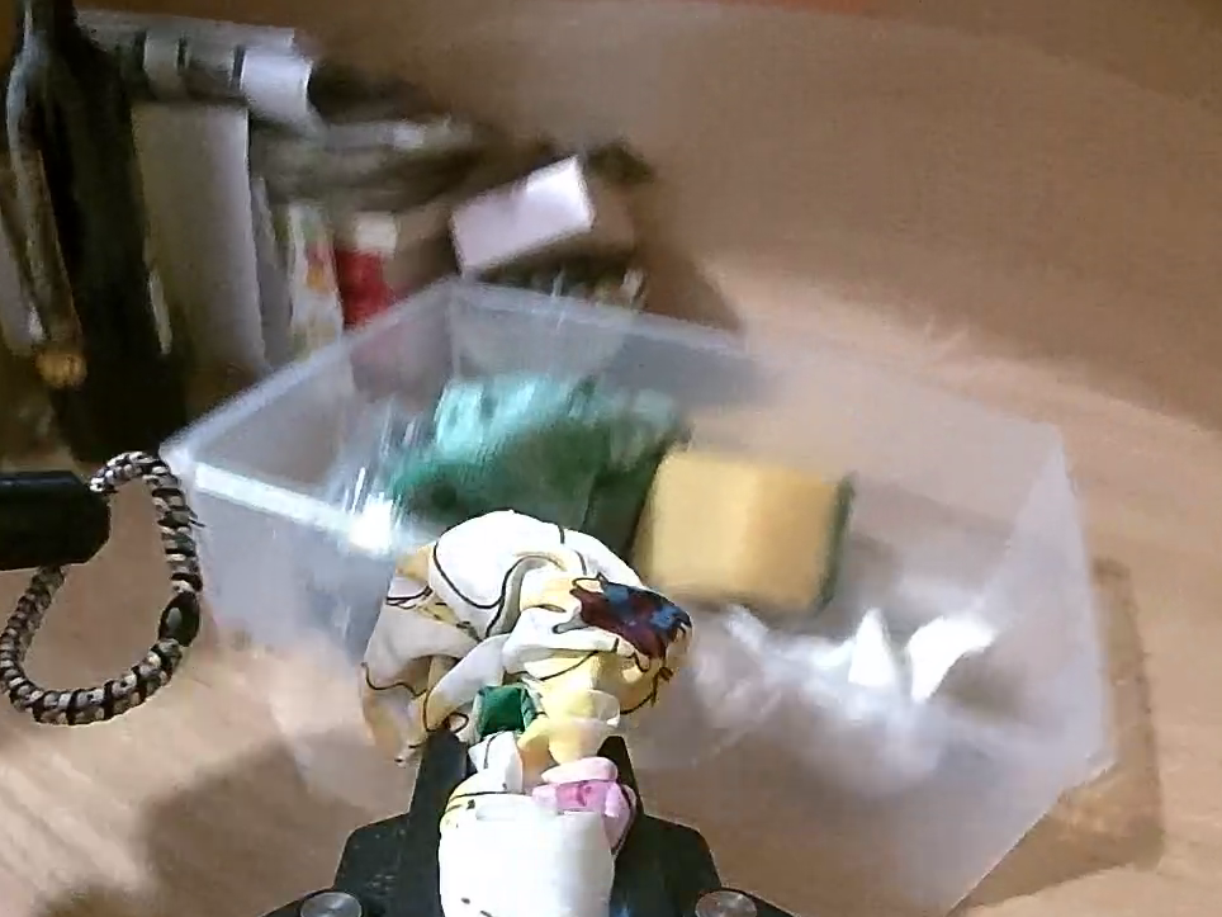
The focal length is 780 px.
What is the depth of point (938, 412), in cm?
24.6
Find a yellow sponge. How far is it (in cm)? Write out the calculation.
Pixel: (730, 532)
Opposite edges: (726, 602), (754, 461)
Size in pixels = √((754 − 726)² + (602 − 461)²) = 144 px
Actual size ≈ 3.4 cm
Distance from the camera = focal length × actual size / size in pixels = 780 × 3.4 / 144 = 18.4 cm
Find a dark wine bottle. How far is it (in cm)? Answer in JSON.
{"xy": [62, 142], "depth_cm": 26.0}
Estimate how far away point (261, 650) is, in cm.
25.8
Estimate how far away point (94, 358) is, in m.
0.321
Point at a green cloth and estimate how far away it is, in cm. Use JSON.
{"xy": [534, 445], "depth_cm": 19.4}
